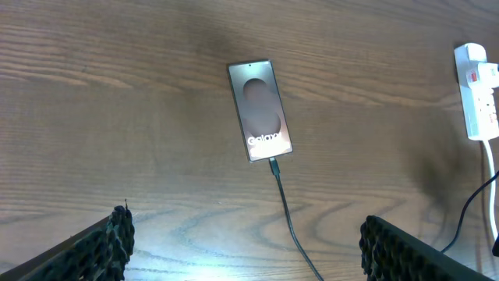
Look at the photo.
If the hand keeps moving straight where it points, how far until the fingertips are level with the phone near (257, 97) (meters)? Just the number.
0.338
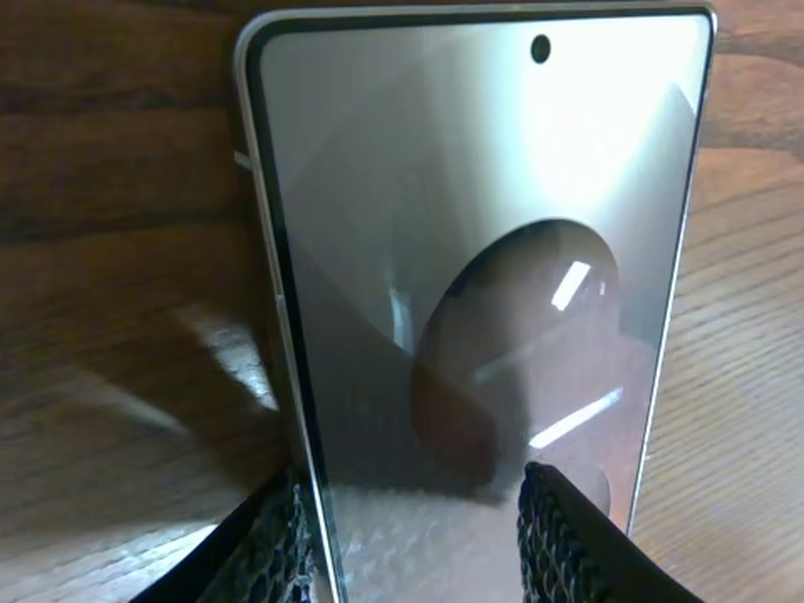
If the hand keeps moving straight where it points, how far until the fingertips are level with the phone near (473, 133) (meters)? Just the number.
0.009
